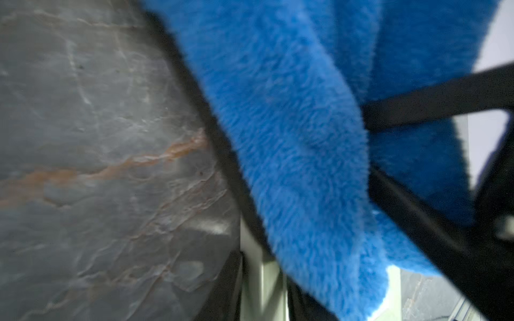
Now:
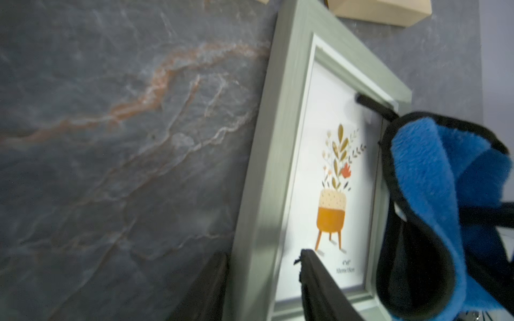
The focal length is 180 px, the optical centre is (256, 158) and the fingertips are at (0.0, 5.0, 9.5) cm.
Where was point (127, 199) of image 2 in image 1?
[174, 233]
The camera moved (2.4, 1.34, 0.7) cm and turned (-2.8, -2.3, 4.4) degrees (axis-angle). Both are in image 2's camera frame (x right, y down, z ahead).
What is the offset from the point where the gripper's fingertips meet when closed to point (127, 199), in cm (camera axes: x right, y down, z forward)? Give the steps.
Same point in image 1: (174, 233)
Lens distortion: small
With the camera's turn undone = (174, 233) rotated by (2.8, 2.3, -4.4) degrees = (189, 227)
Parallax in x = 189 - 127 = 62 px
Pixels from centre = 189 - 256 = -67 px
Depth = (focal length · move right - pixels from centre · move ahead) / parallax = (180 · 2.4 - (-67) · 0.7) / 62 = (432 - (-46.9)) / 62 = 478.9 / 62 = 7.7 cm
Right of the camera = (x - centre x) · depth / focal length = (127 - 256) · 7.7 / 180 = -5.5 cm
Down from the camera = (y - centre y) · depth / focal length = (199 - 158) · 7.7 / 180 = 1.8 cm
From the fingertips = (right, down, depth) - fingertips = (-5.5, 1.8, 7.7) - (0.0, 5.0, 9.5) = (-5.5, -3.2, -1.8) cm
Between the fingers? no
